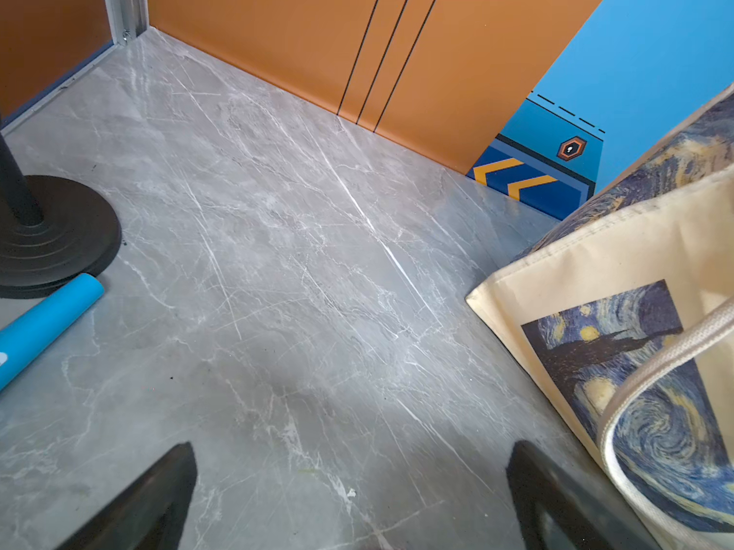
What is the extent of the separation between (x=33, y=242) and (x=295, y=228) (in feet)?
0.76

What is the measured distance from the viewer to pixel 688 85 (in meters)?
0.51

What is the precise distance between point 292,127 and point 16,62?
301 millimetres

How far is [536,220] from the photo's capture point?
2.115 feet

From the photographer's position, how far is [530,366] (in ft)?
1.33

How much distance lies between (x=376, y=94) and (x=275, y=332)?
432 millimetres

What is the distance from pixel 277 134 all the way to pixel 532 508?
0.49 m

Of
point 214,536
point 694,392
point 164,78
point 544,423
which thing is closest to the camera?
point 214,536

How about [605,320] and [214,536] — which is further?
[605,320]

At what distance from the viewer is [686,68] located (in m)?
0.50

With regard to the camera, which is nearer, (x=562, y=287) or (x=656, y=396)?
(x=656, y=396)

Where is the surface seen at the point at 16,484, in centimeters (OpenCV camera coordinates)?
(-22.1, 12.4, 19.7)

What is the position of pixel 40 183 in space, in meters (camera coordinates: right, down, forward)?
(-0.291, -0.077, 0.279)

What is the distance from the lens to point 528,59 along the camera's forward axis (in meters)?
0.50

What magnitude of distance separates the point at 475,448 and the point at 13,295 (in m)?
0.42

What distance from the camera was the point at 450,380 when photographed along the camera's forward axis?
0.37 m

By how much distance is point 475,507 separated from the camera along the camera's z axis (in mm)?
310

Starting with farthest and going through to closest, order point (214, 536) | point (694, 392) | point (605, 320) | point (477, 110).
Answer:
point (477, 110) → point (605, 320) → point (694, 392) → point (214, 536)

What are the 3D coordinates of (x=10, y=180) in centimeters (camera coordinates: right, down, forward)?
(-24.9, -6.2, 21.9)

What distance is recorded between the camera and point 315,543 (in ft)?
0.80

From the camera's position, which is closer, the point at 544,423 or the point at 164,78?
the point at 544,423

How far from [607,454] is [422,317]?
204 millimetres

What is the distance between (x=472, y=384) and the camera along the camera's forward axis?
38.1cm
